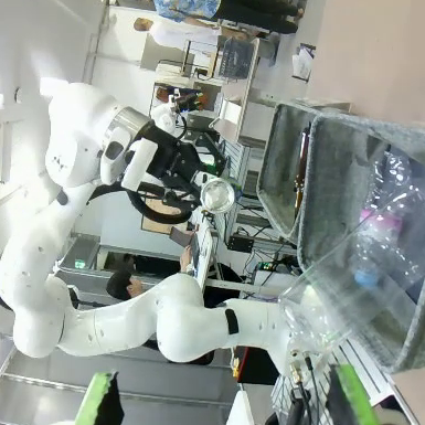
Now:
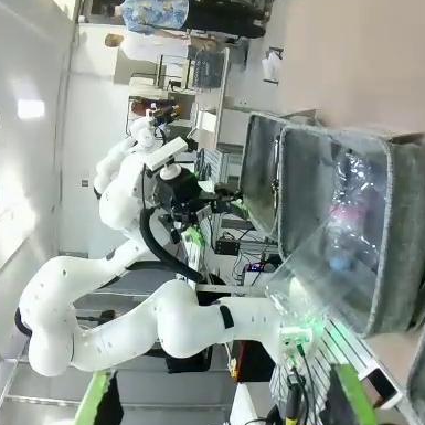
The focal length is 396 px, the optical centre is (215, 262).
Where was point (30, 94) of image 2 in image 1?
[54, 72]
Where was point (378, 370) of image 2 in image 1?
[392, 397]
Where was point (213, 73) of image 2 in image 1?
[241, 63]
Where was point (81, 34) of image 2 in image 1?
[110, 17]
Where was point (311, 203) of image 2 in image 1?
[339, 206]
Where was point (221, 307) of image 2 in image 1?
[226, 310]
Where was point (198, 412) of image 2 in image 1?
[195, 407]
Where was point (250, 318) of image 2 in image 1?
[257, 325]
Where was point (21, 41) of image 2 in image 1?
[48, 17]
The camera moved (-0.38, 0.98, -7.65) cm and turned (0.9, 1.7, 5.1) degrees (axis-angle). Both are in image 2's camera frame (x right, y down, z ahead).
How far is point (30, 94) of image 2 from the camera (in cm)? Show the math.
In image 1: (54, 72)
Lens distortion: too large to triangulate
Depth ≈ 373.8 cm
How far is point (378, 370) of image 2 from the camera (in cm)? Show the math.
In image 1: (392, 397)
Lens distortion: too large to triangulate
Depth ≈ 68.2 cm
